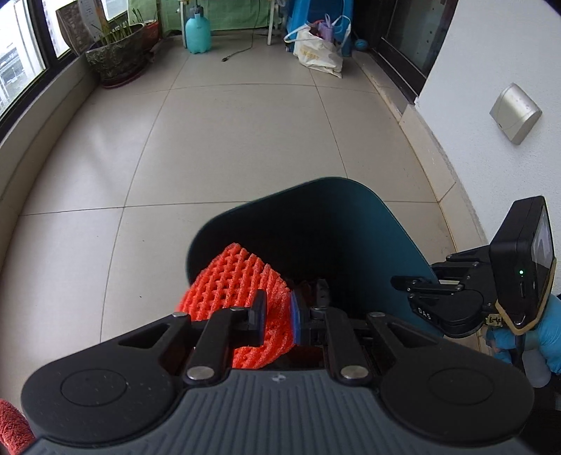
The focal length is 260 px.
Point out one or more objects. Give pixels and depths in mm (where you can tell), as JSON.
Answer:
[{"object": "floor", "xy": [175, 157], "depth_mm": 665}, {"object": "orange foam net", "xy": [242, 286]}, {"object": "teal bin", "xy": [396, 245], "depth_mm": 276}]

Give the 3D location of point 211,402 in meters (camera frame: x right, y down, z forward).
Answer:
(-0.015, 0.038, 0.048)

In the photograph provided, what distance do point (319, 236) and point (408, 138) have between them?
0.67 m

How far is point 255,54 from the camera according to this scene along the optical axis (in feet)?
3.45

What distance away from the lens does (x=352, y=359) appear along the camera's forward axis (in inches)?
2.47

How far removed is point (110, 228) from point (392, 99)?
1051 millimetres

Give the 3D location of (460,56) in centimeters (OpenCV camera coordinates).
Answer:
(50.4, -48.7, 46.2)

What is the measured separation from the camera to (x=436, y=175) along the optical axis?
2.214ft

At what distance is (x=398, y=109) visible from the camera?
0.83 m

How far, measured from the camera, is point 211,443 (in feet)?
0.12

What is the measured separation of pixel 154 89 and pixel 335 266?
974 mm

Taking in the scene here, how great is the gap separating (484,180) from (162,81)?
3.917 ft

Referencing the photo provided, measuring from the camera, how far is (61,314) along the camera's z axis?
42.3 centimetres

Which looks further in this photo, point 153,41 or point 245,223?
point 153,41

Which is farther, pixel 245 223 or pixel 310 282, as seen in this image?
pixel 310 282

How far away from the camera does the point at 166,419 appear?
1.59 inches

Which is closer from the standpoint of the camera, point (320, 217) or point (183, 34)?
point (320, 217)

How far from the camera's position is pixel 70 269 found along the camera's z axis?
479 mm
